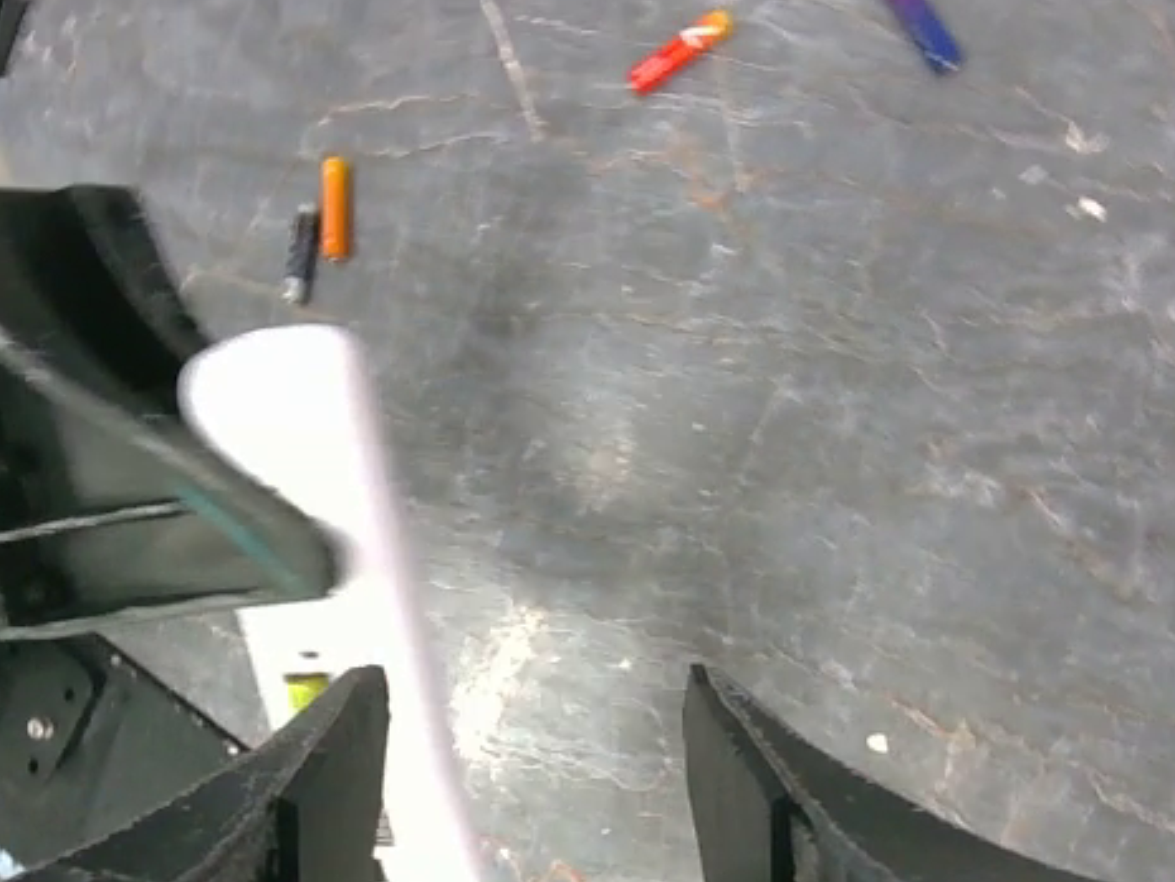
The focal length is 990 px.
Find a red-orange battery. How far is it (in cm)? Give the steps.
Position in the image: (711, 29)
Edges: (632, 85), (729, 16)
Size in the image = √((729 − 632)² + (85 − 16)²) = 119 px
Real size ≈ 4.4 cm
Distance = focal length × real size ÷ size in the image = 990 × 4.4 ÷ 119 = 36.6 cm
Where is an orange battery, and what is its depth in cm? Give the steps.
Position in the image: (334, 173)
Edges: (337, 157), (337, 259)
Size in the image = 259 − 157 = 102 px
Real size ≈ 4.5 cm
Distance = focal length × real size ÷ size in the image = 990 × 4.5 ÷ 102 = 43.7 cm
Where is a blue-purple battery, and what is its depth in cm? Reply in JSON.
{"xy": [918, 8], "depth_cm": 35.4}
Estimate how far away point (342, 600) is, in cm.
21.7
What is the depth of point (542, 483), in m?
0.402
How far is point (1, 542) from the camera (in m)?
0.219
